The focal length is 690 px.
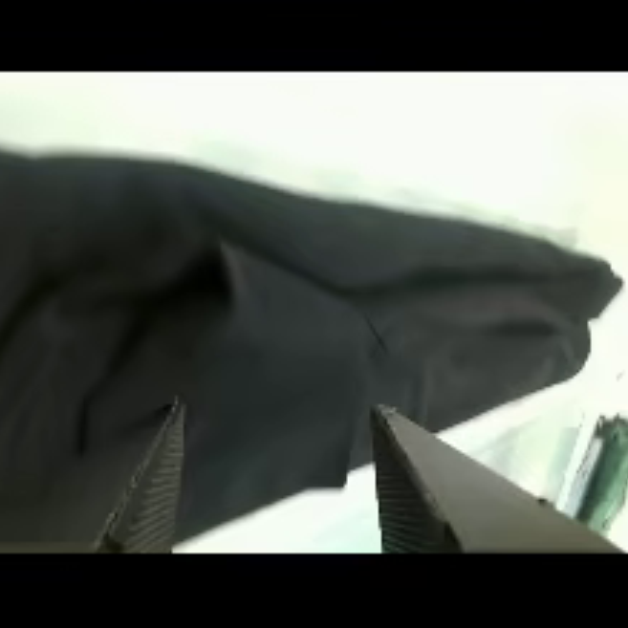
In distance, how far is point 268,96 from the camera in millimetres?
276

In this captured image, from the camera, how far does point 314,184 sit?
316 mm

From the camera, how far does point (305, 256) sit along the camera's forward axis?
321mm

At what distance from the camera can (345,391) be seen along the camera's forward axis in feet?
1.246

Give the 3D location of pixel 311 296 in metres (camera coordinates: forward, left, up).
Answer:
(0.330, 0.001, 0.008)

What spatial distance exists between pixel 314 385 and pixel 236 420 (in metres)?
0.055

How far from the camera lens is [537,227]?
54.6cm

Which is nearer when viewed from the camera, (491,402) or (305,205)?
(305,205)

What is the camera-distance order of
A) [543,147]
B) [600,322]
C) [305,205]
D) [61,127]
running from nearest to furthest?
[61,127] → [305,205] → [543,147] → [600,322]

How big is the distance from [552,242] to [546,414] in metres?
0.214

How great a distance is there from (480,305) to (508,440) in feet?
0.706

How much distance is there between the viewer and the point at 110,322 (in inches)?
9.60

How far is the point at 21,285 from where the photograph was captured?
0.213 metres

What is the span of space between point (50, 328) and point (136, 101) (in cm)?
8.1

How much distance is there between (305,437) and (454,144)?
0.190 m

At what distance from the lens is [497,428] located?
0.613 metres

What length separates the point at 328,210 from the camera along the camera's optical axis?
32.7cm

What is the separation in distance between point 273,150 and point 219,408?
0.114m

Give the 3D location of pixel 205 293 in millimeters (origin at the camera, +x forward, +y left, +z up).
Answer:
(275, 44, 8)

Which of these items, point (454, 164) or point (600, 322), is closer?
point (454, 164)

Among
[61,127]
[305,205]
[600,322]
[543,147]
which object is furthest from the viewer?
[600,322]

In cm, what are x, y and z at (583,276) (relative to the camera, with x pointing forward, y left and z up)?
(65.1, -25.1, 3.5)

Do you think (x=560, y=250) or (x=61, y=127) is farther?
(x=560, y=250)
